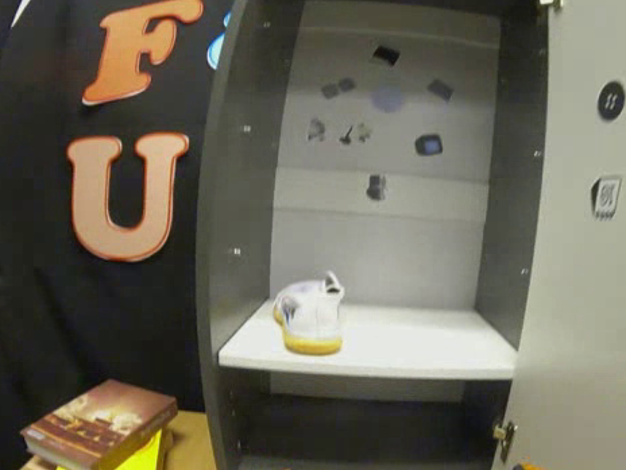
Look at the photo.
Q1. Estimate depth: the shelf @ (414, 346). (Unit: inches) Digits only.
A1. 19.2

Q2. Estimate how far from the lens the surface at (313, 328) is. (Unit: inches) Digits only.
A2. 17.4

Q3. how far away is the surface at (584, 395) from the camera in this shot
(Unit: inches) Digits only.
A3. 11.8

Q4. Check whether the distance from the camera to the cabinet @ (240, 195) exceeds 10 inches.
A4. yes

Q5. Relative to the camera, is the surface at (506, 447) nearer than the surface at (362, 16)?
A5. yes

